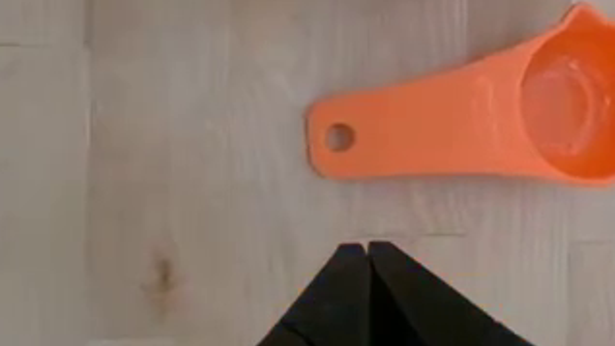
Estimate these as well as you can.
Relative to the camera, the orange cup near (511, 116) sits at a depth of 21.6 cm.
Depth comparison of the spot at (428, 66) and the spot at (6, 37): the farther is the spot at (428, 66).
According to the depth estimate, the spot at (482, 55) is 24.4 cm from the camera.
